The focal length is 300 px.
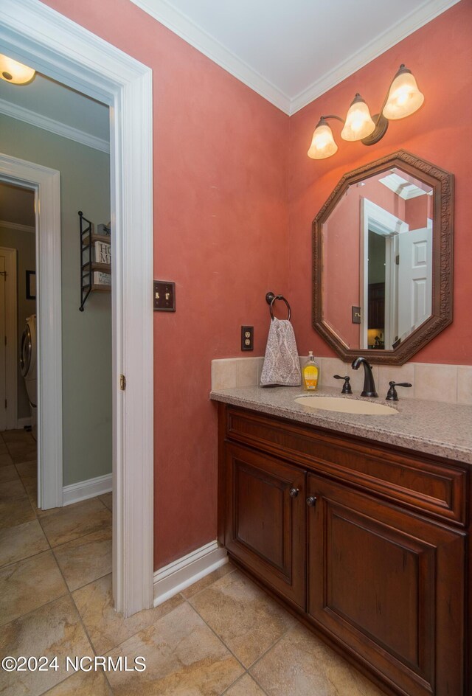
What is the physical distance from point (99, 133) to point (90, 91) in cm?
111

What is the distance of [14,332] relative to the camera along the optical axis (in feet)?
12.6

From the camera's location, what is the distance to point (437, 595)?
0.77m

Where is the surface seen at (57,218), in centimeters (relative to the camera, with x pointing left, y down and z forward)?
(120, -87, 203)

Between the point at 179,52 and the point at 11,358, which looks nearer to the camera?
the point at 179,52

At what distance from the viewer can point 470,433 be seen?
2.65ft

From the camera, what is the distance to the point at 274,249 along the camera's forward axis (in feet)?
5.85

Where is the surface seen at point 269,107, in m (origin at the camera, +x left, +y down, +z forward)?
(-0.19, -1.38, 1.74)

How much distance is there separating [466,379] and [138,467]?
1.36 metres

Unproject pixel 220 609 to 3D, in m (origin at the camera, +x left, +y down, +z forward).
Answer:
(0.06, 1.08, 1.25)

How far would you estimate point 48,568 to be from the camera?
1485mm

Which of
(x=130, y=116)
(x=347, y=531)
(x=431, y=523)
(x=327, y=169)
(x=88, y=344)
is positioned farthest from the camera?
(x=88, y=344)

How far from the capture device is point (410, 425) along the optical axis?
88cm

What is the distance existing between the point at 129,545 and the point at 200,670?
47cm

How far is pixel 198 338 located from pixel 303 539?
0.92 meters

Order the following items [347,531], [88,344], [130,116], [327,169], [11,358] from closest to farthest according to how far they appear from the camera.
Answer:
[347,531], [130,116], [327,169], [88,344], [11,358]

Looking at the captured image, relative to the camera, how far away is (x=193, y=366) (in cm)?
142

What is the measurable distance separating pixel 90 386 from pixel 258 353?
1.33 meters

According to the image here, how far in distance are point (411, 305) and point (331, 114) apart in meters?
1.15

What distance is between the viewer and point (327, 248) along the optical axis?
168 cm

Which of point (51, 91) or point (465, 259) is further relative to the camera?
point (51, 91)

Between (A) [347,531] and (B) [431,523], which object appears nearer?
(B) [431,523]

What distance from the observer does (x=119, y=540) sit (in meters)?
1.21
